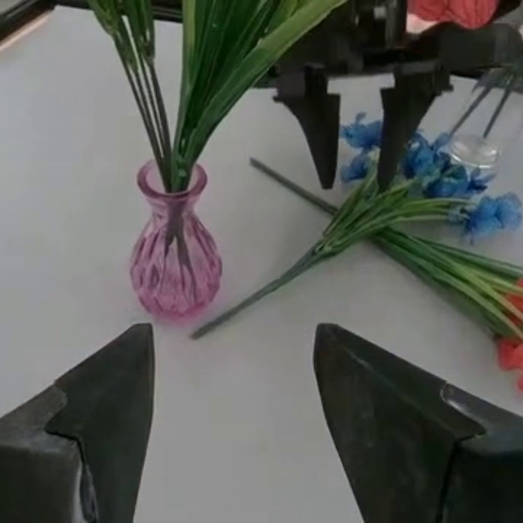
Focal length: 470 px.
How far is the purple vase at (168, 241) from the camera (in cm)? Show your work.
Actual span: about 4.8 cm
Edge pixels: (138, 239), (215, 245)
Apparent span = sqrt((215 - 138)^2 + (245 - 239)^2) = 77 px
Depth = focal length * actual span / apparent span = 470 * 4.8 / 77 = 29.3 cm
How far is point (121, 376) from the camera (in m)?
0.08
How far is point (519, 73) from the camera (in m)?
0.39
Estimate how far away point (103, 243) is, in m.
0.38
